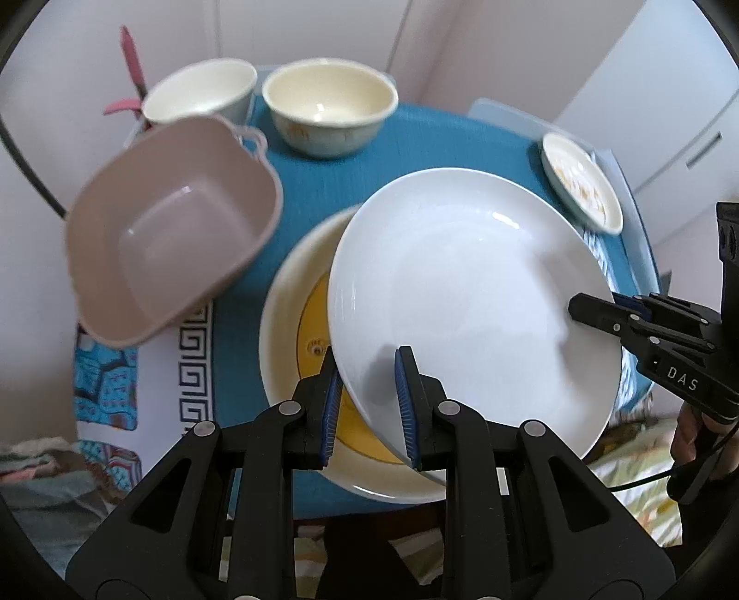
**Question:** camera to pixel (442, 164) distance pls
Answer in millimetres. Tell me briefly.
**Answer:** Along the camera's viewing axis, pixel (442, 164) is 280 millimeters out.

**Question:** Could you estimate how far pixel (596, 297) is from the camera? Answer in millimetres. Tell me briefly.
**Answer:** Pixel (596, 297) has a depth from the camera of 151 millimeters.

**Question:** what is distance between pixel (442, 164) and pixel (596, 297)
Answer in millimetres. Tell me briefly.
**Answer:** The segment joining pixel (442, 164) and pixel (596, 297) has a length of 207 millimeters.

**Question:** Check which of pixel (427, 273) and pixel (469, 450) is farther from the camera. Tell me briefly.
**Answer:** Comparing pixel (427, 273) with pixel (469, 450), the object at greater depth is pixel (427, 273).

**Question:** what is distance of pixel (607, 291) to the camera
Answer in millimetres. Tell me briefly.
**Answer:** Seen from the camera, pixel (607, 291) lies at a depth of 147 millimeters.

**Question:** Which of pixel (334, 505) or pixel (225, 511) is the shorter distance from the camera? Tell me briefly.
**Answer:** Comparing pixel (334, 505) with pixel (225, 511), the nearer to the camera is pixel (225, 511).

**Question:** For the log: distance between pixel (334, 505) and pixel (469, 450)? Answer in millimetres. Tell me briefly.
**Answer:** A straight line from pixel (334, 505) to pixel (469, 450) would be 153 millimeters long.

